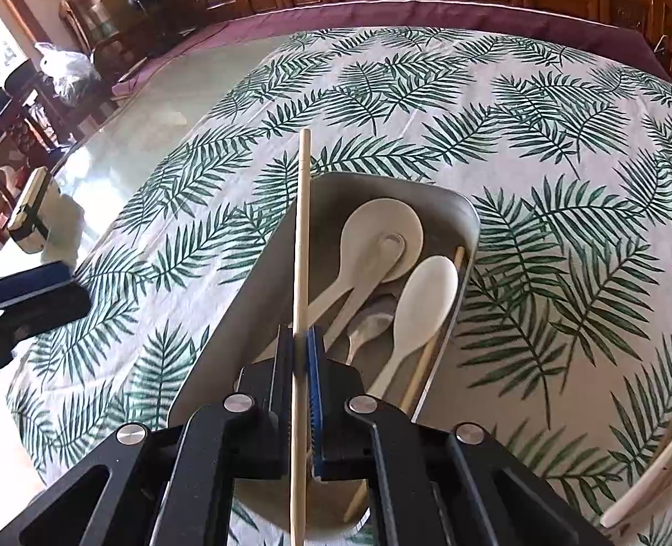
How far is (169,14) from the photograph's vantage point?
4.036 feet

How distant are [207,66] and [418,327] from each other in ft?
2.202

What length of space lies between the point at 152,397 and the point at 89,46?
72.62 inches

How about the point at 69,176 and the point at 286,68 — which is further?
the point at 69,176

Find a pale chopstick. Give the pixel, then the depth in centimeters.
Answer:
(302, 239), 14.3 centimeters

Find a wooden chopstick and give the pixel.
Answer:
(418, 380)

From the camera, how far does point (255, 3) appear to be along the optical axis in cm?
111.2

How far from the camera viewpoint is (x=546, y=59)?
13.61 inches

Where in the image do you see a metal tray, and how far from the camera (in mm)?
(466, 214), 200 mm

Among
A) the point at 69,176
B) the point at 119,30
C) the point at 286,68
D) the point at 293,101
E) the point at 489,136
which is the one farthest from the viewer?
the point at 119,30

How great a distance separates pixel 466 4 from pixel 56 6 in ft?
6.615

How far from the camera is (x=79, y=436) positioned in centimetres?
22.2

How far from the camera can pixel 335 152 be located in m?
0.328

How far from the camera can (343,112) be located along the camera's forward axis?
1.185 feet

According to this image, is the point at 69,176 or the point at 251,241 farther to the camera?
the point at 69,176

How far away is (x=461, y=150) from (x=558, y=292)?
15.7 cm

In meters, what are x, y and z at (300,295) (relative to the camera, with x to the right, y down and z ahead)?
(-0.014, 0.009, 0.134)

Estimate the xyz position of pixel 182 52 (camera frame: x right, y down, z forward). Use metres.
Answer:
(-0.606, -0.900, 1.080)

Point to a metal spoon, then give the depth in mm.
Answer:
(371, 325), 216 mm

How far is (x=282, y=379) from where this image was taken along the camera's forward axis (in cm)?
9.3

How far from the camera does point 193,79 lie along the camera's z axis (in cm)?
56.5
